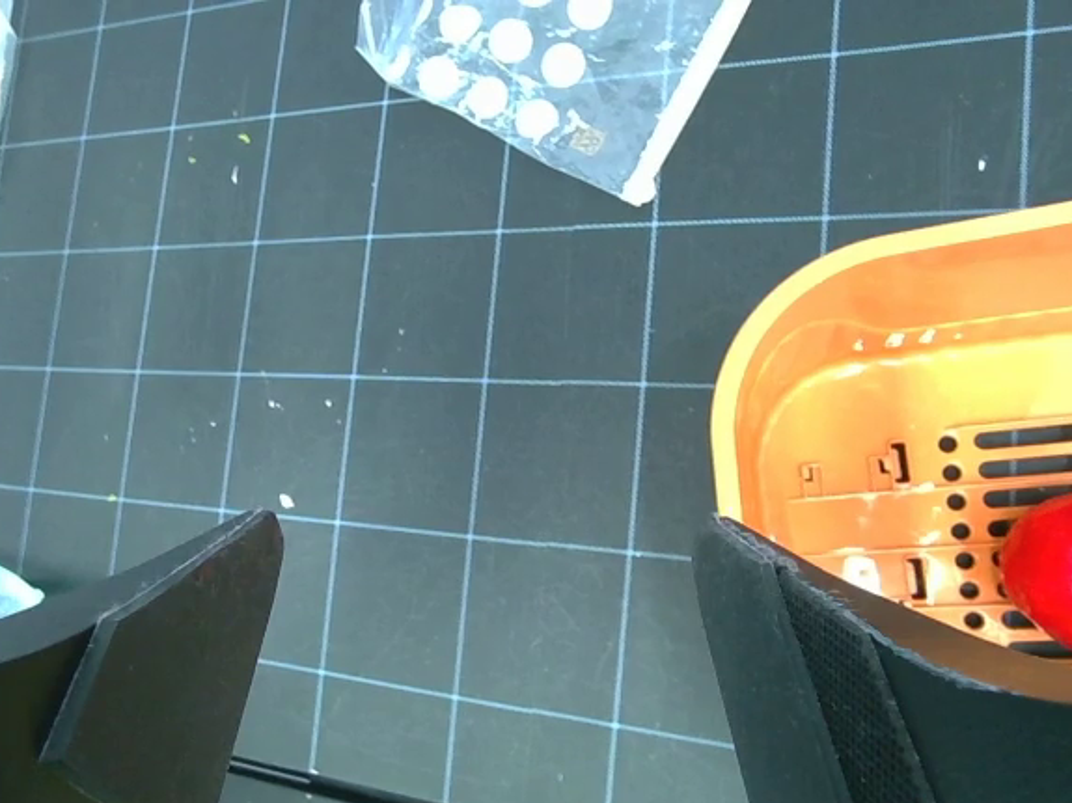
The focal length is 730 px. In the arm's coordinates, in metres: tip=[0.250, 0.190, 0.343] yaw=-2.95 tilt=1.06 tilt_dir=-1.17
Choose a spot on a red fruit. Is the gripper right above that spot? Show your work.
Red fruit: at (1054, 569)
Spot straight below the gripper: (675, 552)
Offset right in the picture ~ 0.176 m
Offset up in the picture ~ -0.009 m
Picture right, in the arm's axes = (cos(yaw), sin(yaw)) = (cos(-2.95), sin(-2.95)) = (-0.982, -0.190)
Picture up, in the arm's axes = (-sin(yaw), cos(yaw)) = (0.190, -0.982)
Move = offset right * picture right + offset up * picture up = 0.176 * (-0.982, -0.190) + (-0.009) * (0.190, -0.982) = (-0.175, -0.025) m
Goal = tip + move = (0.250, 0.190) + (-0.175, -0.025) = (0.075, 0.165) m
Length of the move = sqrt((-0.175)**2 + (-0.025)**2) = 0.177 m
Lined up (within 0.02 m)? 0.177 >= 0.02, so no
